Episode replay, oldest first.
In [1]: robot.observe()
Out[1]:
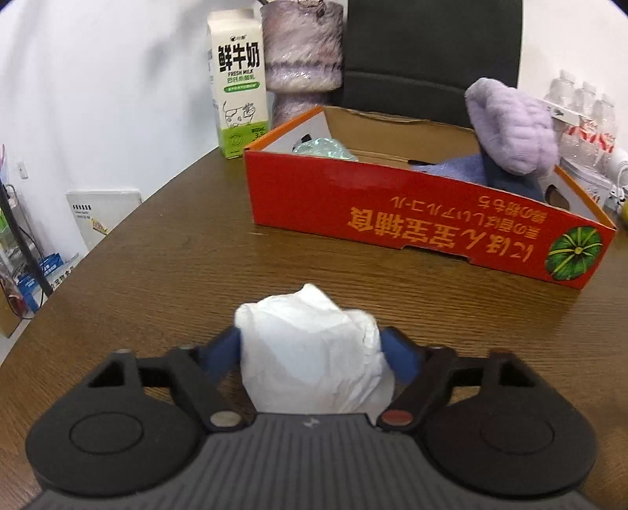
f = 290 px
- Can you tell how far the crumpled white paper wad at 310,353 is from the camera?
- 5.3 in.
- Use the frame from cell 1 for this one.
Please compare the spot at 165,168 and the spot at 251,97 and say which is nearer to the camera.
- The spot at 251,97.
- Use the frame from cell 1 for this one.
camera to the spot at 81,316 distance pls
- 6.8 in.
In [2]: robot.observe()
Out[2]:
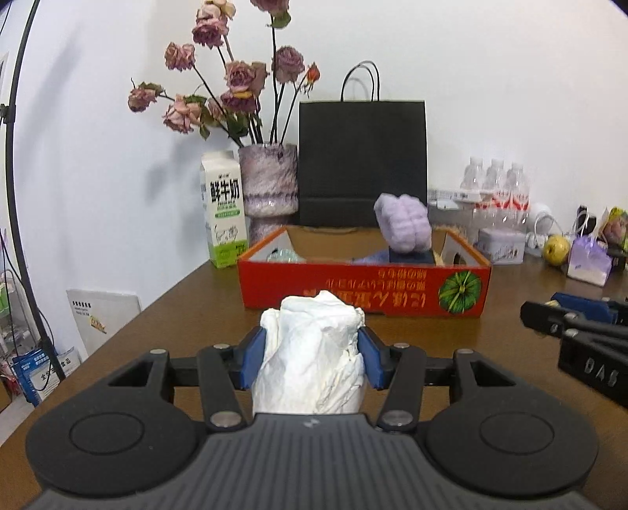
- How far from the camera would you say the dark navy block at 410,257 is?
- 14.2 in.
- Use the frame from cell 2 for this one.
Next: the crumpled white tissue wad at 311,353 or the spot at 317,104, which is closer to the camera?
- The crumpled white tissue wad at 311,353.
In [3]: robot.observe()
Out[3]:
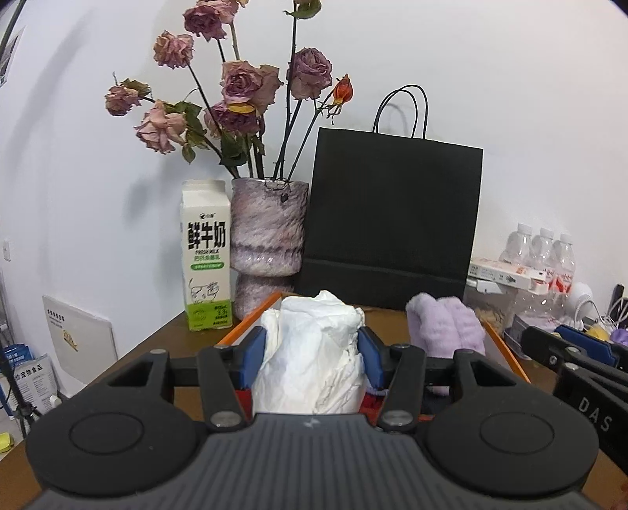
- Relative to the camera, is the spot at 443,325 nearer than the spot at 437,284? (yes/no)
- Yes.
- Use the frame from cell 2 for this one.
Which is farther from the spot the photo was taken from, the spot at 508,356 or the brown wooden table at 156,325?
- The brown wooden table at 156,325.
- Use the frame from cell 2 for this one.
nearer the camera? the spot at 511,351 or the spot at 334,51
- The spot at 511,351.
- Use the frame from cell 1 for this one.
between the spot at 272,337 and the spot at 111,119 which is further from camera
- The spot at 111,119.
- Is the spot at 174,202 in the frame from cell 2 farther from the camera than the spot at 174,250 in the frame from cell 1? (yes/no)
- Yes.
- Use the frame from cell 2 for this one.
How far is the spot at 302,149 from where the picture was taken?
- 21.7 in.
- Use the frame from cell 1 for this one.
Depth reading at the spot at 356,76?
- 13.8 in.
